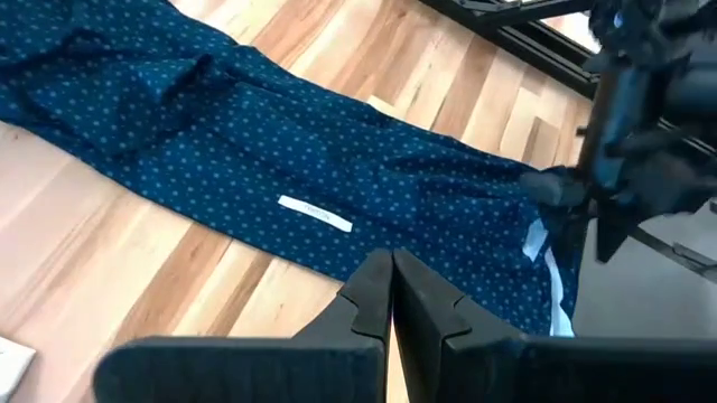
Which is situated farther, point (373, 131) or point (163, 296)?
point (373, 131)

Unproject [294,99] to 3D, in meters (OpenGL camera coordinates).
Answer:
(-0.079, 0.124, -0.425)

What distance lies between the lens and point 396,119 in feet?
1.49

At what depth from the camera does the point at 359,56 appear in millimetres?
483

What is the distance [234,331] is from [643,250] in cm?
51.9

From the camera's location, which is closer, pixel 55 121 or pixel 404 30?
pixel 55 121

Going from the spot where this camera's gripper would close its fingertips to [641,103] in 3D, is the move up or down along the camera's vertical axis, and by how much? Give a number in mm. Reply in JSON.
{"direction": "up", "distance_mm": 106}

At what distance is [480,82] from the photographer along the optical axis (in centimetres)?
51.8

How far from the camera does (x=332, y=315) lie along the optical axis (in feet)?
0.21

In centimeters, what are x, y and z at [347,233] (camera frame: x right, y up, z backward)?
(-1.4, -3.1, -38.6)

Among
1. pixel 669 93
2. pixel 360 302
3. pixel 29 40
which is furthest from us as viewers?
pixel 29 40

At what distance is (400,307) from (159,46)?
43.2 cm

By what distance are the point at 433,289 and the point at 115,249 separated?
0.36 m

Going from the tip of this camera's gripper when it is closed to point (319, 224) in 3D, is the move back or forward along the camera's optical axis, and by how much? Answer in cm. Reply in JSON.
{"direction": "forward", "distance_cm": 27.1}

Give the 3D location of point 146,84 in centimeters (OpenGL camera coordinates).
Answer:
(-21.4, 12.0, -35.8)

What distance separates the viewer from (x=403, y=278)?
0.277ft

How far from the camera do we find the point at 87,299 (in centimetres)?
31.8

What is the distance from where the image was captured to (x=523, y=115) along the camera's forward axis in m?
0.52

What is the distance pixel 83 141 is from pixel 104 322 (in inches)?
6.87

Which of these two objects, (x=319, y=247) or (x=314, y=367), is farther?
(x=319, y=247)

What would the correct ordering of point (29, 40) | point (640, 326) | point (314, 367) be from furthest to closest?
point (640, 326) > point (29, 40) > point (314, 367)

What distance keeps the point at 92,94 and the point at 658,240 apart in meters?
0.70

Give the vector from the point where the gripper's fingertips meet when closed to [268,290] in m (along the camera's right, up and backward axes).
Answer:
(-0.101, -0.066, -0.247)

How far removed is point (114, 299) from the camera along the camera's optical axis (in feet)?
1.06

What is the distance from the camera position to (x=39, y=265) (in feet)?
1.04

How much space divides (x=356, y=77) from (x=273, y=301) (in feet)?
0.97

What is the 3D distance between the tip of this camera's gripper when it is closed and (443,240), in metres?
0.31
